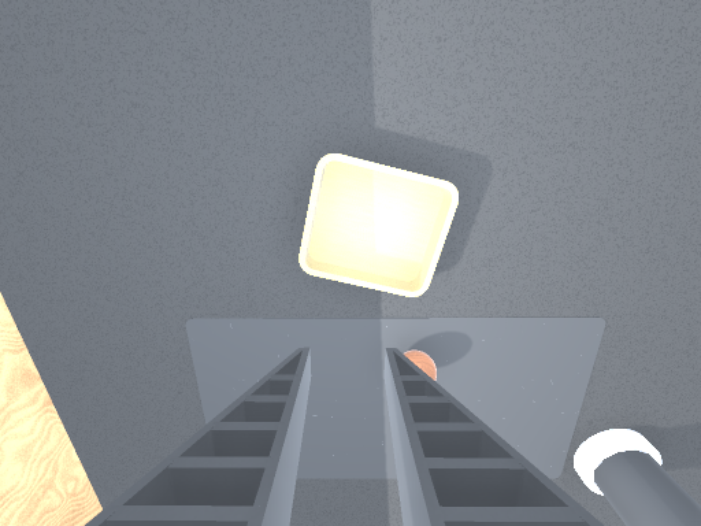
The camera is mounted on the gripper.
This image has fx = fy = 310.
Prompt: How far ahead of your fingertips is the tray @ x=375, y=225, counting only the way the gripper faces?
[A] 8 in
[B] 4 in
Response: [A] 8 in

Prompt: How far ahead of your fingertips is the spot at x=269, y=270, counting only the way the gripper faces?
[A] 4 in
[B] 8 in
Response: [B] 8 in

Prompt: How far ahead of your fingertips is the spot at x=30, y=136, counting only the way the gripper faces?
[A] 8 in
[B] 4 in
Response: [A] 8 in

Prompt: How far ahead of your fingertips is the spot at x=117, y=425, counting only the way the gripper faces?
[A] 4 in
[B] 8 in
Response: [B] 8 in

